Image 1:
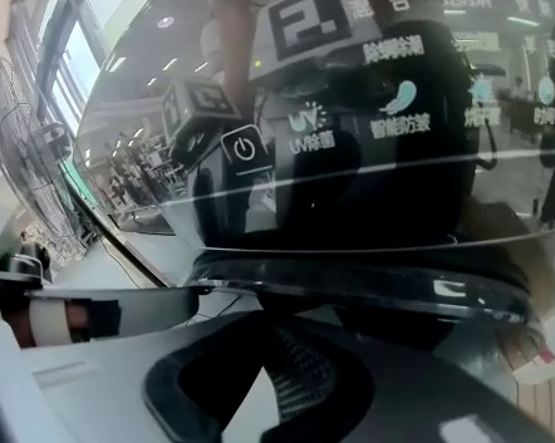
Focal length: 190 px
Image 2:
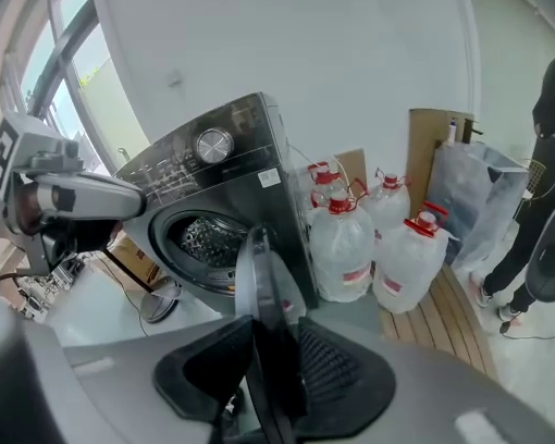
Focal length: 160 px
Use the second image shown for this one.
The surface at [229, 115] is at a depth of 26.2 centimetres.
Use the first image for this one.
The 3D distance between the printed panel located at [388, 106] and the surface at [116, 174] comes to 18.7 centimetres.
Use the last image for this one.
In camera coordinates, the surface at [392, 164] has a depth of 98.2 centimetres.
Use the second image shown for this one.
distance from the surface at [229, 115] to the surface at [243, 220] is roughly 23.1 centimetres
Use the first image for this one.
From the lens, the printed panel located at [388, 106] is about 4.8 centimetres away.
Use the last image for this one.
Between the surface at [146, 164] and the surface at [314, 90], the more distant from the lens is the surface at [314, 90].
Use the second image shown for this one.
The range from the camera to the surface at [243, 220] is 40.0 centimetres.
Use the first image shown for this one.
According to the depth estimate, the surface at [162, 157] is 9.4 centimetres from the camera.
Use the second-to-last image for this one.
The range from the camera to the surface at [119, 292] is 7.7 centimetres.
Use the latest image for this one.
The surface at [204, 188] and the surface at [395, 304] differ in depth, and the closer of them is the surface at [204, 188].
